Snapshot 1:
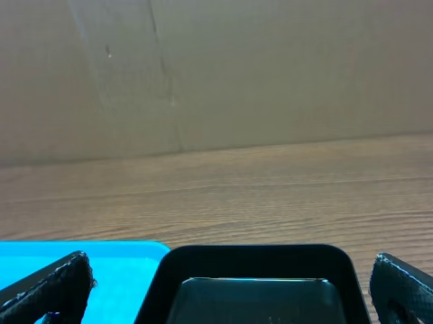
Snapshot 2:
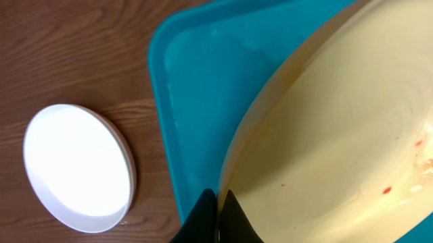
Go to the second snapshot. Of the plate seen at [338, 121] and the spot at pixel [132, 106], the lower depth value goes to the plate seen at [338, 121].
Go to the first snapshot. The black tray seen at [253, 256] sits 303 millimeters from the camera.
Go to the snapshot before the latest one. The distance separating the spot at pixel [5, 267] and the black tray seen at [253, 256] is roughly 326 millimeters.
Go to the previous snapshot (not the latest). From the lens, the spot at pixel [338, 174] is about 485 millimeters away.
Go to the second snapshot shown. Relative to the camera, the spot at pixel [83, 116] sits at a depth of 290 millimeters.
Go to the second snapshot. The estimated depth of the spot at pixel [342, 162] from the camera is 109 millimeters.
